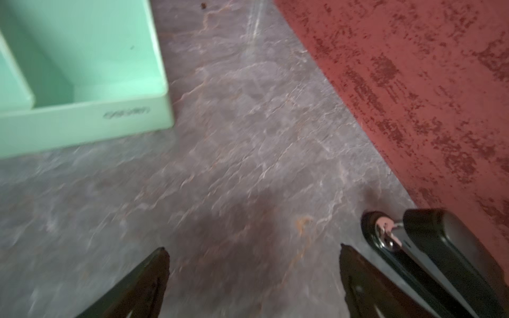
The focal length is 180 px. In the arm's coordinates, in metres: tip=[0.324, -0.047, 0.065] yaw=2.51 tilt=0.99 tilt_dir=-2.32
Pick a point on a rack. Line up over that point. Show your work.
Rack: pixel (82, 121)
Going straight down, the gripper lands at: (239, 259)
Gap right in the picture ≈ -0.127 m
Gap up in the picture ≈ 0.083 m
Picture right, in the arm's axes = (cos(yaw), sin(yaw)) = (cos(2.51), sin(2.51)) = (-0.807, 0.590)
Picture up, in the arm's axes = (-sin(yaw), cos(yaw)) = (-0.590, -0.807)
Move = gap right × picture right + gap up × picture up = -0.127 × (-0.807, 0.590) + 0.083 × (-0.590, -0.807) = (0.054, -0.142) m
New position = tip + move = (0.324, -0.047) + (0.054, -0.142) = (0.378, -0.189) m
Distance to move = √(0.054² + (-0.142)²) = 0.152 m
Lined up before moving (within 0.02 m)? 0.152 ≥ 0.02, so no
